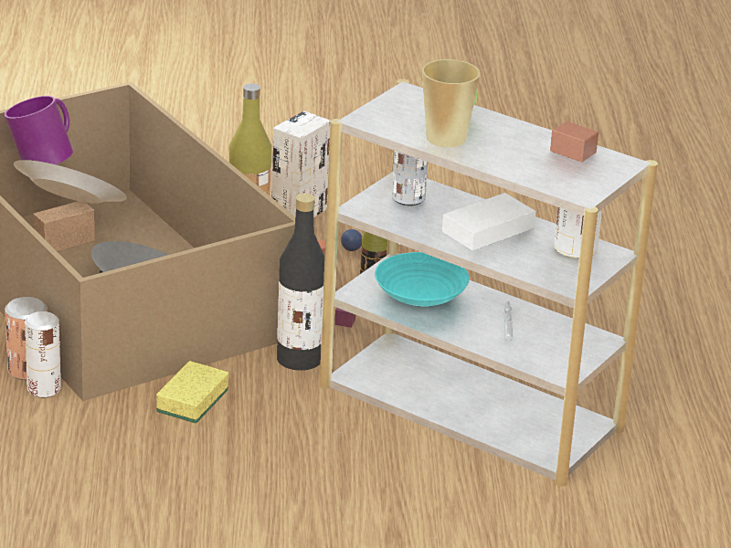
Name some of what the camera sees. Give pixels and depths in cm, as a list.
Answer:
- sponge (192, 392): 348.5 cm
- cup (449, 100): 323.6 cm

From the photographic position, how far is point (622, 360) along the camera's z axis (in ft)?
11.281

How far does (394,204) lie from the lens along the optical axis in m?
3.449

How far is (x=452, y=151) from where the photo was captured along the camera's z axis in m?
3.275

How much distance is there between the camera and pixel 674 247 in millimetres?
4031

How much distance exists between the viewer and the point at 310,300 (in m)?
3.554

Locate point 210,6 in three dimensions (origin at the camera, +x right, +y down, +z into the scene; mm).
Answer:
(-342, -590, 4880)

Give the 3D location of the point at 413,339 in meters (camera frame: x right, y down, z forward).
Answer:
(0.081, 0.110, 3.718)

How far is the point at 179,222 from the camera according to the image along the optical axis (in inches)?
156.35

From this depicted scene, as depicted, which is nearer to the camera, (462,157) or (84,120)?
(462,157)

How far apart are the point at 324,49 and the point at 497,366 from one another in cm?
151.6

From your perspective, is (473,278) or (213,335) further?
(473,278)

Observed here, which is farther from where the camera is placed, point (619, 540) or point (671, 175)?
point (671, 175)

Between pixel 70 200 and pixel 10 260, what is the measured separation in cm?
44.0

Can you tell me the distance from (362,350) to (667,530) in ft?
2.143

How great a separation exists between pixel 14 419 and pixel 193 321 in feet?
1.077

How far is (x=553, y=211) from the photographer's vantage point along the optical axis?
413.1 cm

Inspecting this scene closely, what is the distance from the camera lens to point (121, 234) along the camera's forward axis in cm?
397.6
